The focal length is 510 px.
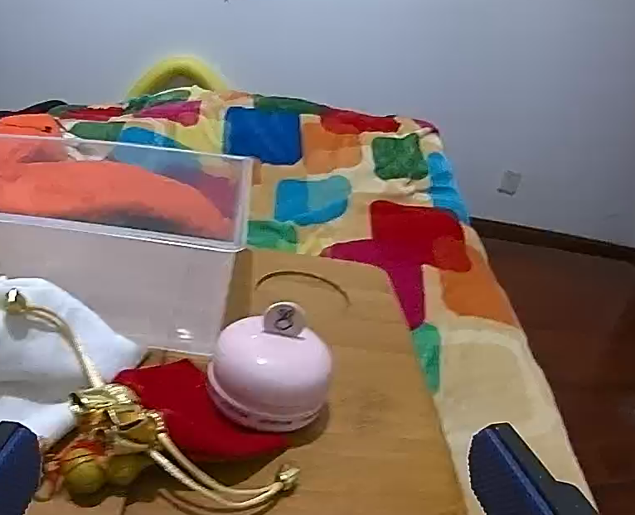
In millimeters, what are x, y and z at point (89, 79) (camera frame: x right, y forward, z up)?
(-808, 1650, 664)

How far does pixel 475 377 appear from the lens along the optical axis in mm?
519

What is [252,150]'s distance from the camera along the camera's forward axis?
887mm

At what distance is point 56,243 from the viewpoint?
0.23m

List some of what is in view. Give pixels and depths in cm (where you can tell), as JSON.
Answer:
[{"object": "colourful blanket", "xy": [344, 166], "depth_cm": 84.7}, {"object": "white drawstring pouch", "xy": [19, 348], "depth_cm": 19.7}, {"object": "clear plastic box", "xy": [45, 224]}, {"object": "pink round gadget", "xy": [269, 368], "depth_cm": 22.9}]

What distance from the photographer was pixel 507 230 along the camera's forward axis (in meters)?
2.08

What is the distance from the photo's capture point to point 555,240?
211.1 cm

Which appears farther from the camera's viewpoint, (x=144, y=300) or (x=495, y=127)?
(x=495, y=127)

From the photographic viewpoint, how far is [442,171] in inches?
33.10

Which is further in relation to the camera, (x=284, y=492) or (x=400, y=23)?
(x=400, y=23)

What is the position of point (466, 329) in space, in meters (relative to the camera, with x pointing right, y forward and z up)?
(0.174, 0.575, -0.081)

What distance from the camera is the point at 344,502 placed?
0.21 meters

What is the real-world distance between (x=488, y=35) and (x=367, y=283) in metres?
1.62

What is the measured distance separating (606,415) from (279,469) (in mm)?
1374

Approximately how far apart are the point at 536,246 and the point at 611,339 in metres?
0.64

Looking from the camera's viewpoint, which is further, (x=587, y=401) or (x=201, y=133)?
(x=587, y=401)

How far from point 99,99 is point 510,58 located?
4.979 ft

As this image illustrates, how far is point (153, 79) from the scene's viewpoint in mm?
1662
